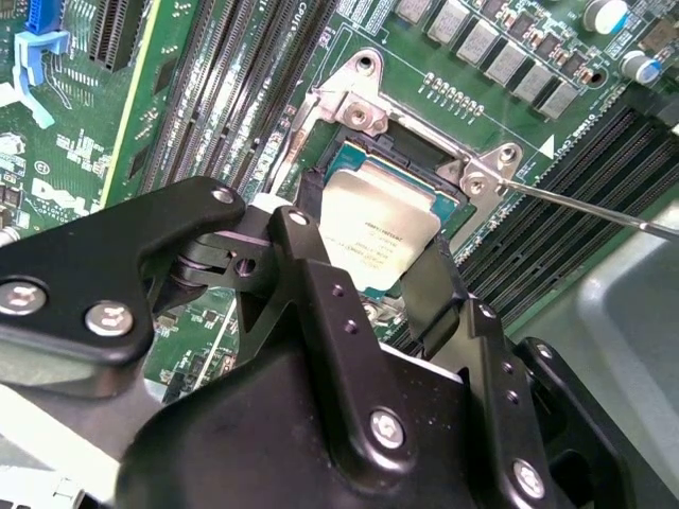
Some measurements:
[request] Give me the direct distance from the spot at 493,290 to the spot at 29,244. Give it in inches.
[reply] around 6.2 in
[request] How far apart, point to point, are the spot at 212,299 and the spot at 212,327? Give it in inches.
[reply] around 0.7 in
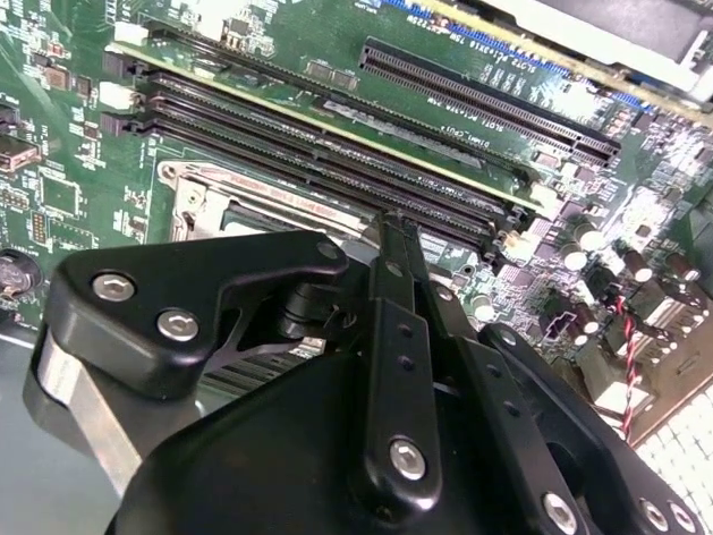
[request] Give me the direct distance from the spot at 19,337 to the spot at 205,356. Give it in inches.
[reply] around 8.7 in
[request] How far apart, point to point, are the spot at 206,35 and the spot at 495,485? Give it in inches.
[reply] around 6.0 in
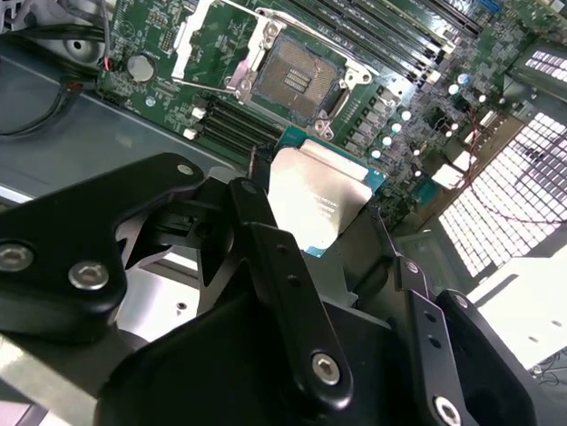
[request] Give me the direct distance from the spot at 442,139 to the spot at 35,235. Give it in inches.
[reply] around 12.6 in
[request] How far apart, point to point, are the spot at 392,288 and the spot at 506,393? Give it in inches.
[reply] around 1.5 in
